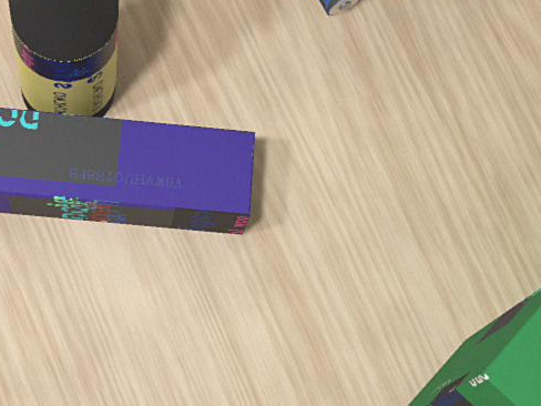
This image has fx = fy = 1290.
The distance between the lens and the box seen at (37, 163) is 24.3 inches.
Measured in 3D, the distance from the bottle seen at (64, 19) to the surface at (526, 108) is 10.7 inches.
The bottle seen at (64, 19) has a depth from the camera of 21.6 inches.
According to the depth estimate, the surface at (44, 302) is 24.9 inches from the camera.
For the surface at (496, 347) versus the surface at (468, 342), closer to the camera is the surface at (496, 347).
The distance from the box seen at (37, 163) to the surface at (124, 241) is 2.5 inches.
